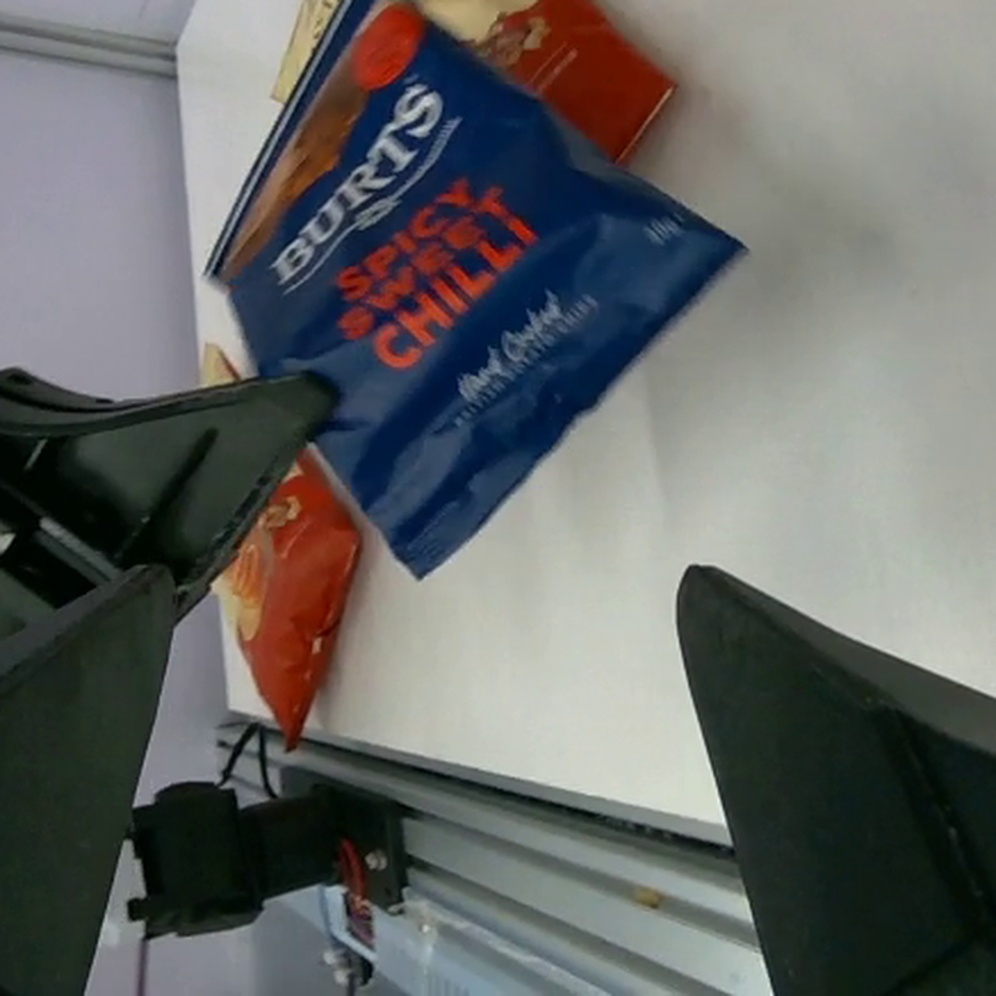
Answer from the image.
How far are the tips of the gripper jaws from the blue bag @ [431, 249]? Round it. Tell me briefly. From the end effector fingertips to the blue bag @ [431, 249] it is 13 cm.
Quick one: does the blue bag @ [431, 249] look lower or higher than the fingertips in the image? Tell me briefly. The blue bag @ [431, 249] is higher in the image.
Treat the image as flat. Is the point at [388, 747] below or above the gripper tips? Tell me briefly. The point at [388, 747] appears below the gripper tips in the image.
